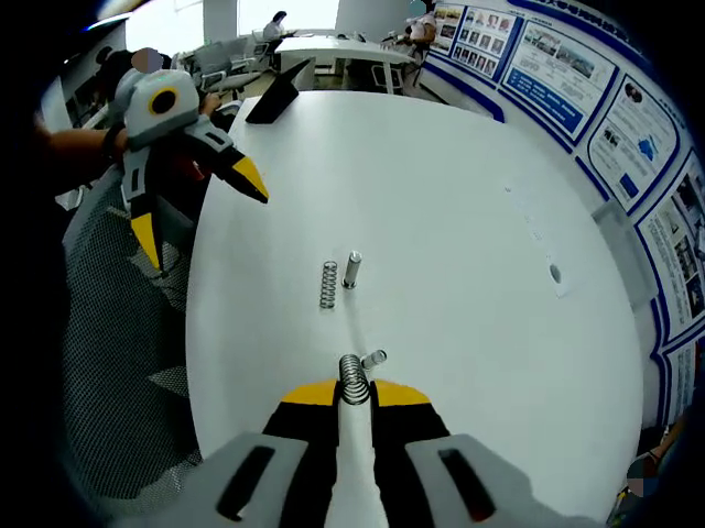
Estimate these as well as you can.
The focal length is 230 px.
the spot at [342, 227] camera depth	29.6 centimeters
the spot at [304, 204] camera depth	30.7 centimeters
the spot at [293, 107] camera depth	46.4 centimeters
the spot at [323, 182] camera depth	33.2 centimeters
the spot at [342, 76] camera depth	255.1 centimeters
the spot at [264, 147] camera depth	36.4 centimeters
